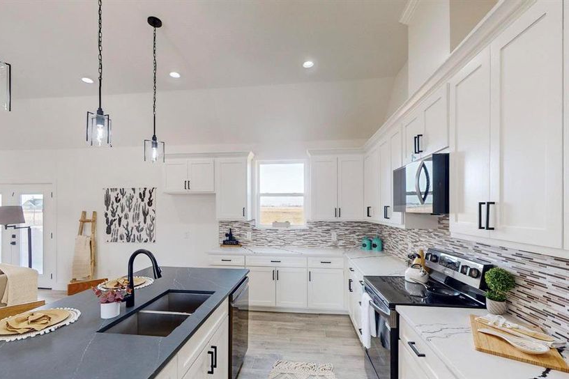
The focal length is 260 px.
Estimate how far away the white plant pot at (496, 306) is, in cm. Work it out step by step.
Edges: (486, 306), (507, 306)
Real span ≈ 13.1 cm
Span in the image = 507 - 486 = 21 px
Distance = focal length × real span / span in the image = 260 × 13.1 / 21 = 162.2 cm
